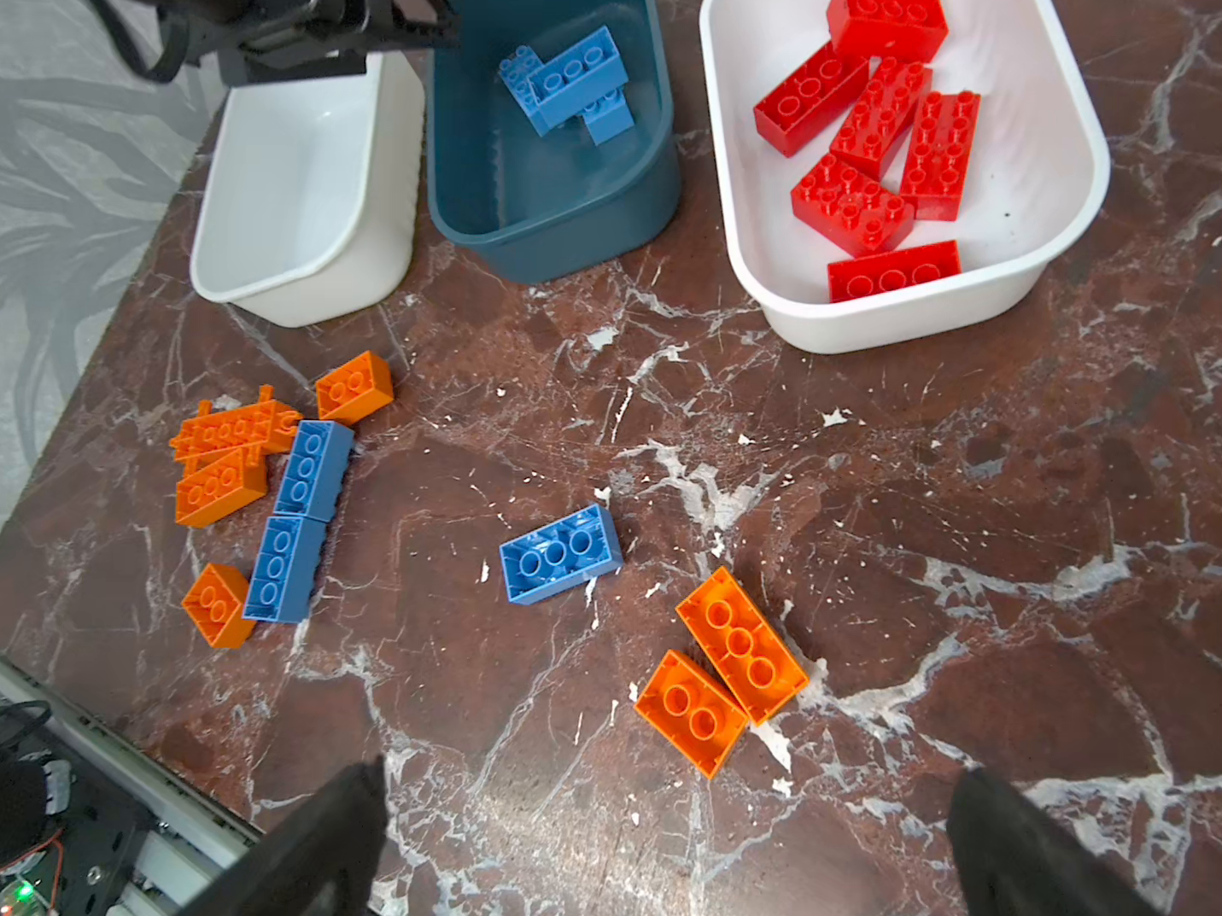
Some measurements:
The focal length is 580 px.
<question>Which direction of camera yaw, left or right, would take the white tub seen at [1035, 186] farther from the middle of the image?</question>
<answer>left</answer>
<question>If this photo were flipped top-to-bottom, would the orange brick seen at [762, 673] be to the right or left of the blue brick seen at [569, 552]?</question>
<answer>right</answer>
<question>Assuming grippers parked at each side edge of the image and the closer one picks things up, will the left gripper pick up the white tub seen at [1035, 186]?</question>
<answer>no</answer>
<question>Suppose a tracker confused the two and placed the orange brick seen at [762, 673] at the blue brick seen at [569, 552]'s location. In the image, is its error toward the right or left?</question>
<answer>left</answer>
